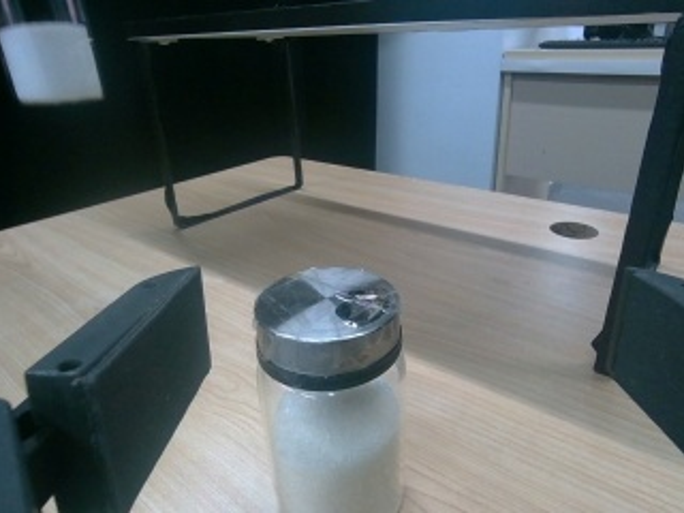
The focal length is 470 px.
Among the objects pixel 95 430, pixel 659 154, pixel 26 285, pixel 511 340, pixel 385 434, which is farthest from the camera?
pixel 26 285

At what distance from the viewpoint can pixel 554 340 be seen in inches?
15.41

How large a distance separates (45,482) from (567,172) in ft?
6.307

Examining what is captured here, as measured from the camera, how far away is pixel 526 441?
0.294m

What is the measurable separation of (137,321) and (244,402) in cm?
28.3

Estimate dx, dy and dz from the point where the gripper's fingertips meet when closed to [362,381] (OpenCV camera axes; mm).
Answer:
(-6, 45, 80)

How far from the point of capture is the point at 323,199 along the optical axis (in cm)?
77.4

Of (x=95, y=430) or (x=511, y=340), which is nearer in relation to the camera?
(x=95, y=430)

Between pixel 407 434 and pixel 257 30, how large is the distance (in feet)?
1.196

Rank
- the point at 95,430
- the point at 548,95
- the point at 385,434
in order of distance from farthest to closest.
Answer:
the point at 548,95, the point at 385,434, the point at 95,430

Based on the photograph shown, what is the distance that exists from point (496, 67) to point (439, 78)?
25.9cm

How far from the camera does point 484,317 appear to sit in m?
0.431

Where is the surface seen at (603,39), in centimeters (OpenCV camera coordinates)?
(103.2, -85.5, 176.4)

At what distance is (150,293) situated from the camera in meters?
0.086

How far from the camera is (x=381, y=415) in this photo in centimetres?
20.4

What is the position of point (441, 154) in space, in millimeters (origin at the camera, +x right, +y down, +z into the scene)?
(447, -454, 2058)

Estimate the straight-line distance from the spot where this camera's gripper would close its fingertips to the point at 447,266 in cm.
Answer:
43.7

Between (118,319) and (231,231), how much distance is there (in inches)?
23.31

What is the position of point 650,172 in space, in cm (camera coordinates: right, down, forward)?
(19.6, -5.3, 28.2)

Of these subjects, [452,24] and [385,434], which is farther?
[452,24]

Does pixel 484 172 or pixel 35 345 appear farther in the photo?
pixel 484 172

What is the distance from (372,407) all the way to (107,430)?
0.146 m

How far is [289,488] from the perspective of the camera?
0.220 metres

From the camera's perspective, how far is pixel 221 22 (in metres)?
0.449

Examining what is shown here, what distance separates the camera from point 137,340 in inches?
2.88

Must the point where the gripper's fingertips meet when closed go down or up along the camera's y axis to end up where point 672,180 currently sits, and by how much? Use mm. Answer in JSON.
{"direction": "up", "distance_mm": 54}

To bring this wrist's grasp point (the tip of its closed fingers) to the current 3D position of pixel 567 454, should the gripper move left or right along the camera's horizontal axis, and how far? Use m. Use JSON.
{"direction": "right", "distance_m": 0.126}
